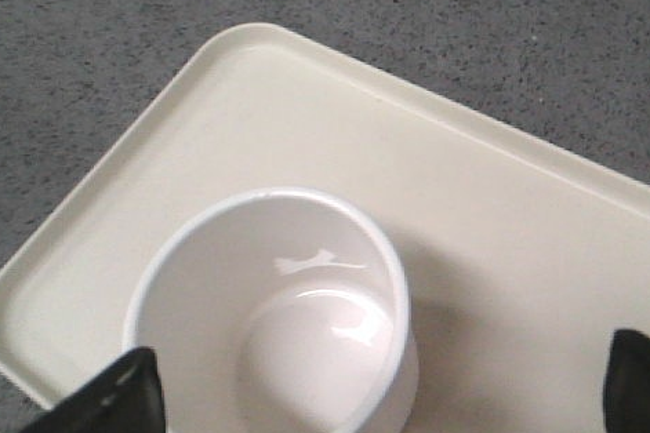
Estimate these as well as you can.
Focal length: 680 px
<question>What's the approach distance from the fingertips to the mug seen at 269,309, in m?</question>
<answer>0.180 m</answer>
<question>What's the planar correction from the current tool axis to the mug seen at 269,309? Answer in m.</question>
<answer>0.055 m left, 0.085 m down</answer>
